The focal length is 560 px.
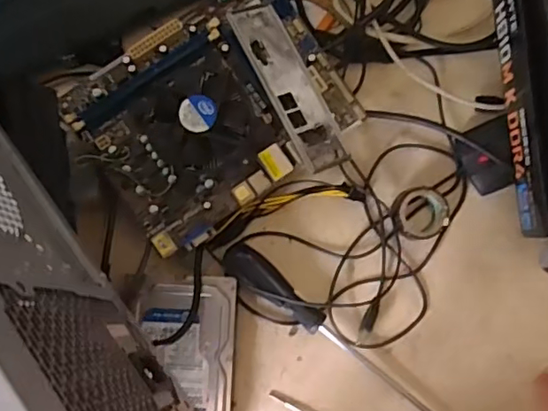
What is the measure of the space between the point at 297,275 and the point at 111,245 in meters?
0.167

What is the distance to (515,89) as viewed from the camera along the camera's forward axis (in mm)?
448

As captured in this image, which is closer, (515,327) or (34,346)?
(34,346)

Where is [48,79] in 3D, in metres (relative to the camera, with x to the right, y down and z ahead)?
(-0.215, -0.120, 0.531)

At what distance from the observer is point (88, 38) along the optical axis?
0.531 meters

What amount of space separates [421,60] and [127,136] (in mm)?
274

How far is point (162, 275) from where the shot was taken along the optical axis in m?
0.491

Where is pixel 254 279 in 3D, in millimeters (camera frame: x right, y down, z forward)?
(-17, 64, 484)

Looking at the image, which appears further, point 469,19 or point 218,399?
point 469,19

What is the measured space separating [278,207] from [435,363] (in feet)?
0.629

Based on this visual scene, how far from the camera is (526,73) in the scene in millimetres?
431

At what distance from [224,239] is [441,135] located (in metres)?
0.215

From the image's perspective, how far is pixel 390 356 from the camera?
487 millimetres

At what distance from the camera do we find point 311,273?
0.499 meters

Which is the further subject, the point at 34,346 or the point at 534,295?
the point at 534,295

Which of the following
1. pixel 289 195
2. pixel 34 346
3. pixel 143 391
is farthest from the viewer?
pixel 289 195

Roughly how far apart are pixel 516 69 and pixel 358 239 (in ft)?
0.610

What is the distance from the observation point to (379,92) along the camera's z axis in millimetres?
530

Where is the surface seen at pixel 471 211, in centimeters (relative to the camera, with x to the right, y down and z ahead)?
(17.3, 0.5, 50.0)

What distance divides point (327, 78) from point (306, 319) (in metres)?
0.210

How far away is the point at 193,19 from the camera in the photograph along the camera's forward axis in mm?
491

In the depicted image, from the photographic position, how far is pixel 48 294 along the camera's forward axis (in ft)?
0.778

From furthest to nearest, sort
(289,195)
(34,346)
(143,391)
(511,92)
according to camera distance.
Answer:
(289,195)
(511,92)
(143,391)
(34,346)
